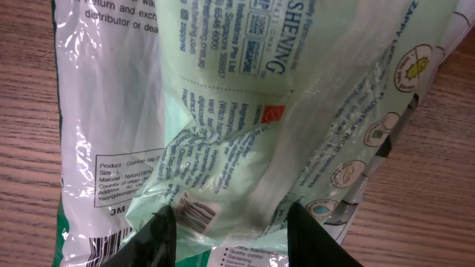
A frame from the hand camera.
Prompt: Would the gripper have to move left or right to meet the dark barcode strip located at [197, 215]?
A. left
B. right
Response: A

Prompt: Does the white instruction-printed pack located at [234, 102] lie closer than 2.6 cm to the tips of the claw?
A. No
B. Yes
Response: A

